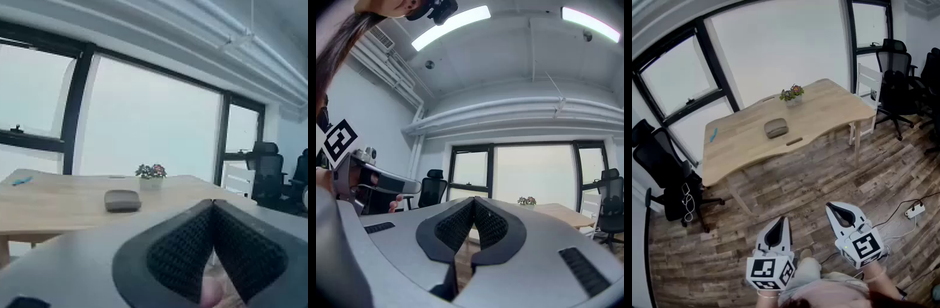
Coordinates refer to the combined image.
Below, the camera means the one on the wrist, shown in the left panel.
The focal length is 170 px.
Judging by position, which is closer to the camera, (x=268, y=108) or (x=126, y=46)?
(x=126, y=46)

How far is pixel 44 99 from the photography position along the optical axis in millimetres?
1390

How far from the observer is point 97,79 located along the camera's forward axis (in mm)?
1544

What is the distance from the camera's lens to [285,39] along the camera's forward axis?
1.902 metres

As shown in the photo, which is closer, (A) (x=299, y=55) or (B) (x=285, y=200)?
(B) (x=285, y=200)

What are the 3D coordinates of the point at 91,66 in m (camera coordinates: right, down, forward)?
(-0.593, -0.751, 1.479)

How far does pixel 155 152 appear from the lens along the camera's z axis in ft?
6.128

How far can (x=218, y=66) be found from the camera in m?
1.609

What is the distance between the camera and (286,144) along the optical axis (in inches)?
92.80

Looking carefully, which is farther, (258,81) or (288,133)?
(288,133)

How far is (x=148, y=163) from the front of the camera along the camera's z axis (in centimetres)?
186.6

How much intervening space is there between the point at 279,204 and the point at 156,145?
174.4 centimetres

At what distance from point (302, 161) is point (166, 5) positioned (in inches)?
112.43

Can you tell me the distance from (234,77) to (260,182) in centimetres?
133.8

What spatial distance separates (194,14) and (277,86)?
181.6 centimetres

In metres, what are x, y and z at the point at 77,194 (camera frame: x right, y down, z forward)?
(-0.403, 0.213, 0.945)

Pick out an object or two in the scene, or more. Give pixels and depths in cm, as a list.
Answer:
- case [122,199]: 84.2 cm

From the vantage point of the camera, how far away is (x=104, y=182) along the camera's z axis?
47.58 inches
